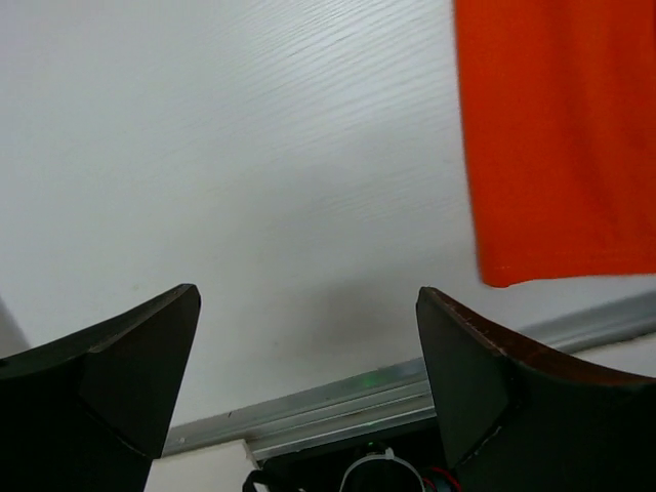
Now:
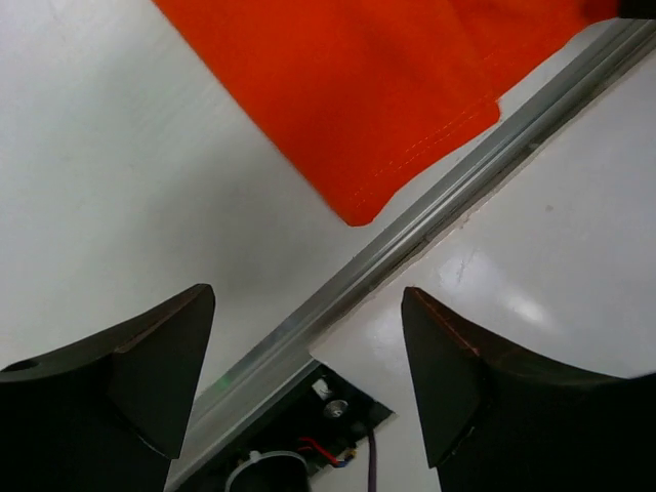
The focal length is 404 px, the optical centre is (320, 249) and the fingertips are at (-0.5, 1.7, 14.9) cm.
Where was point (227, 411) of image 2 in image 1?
[368, 407]
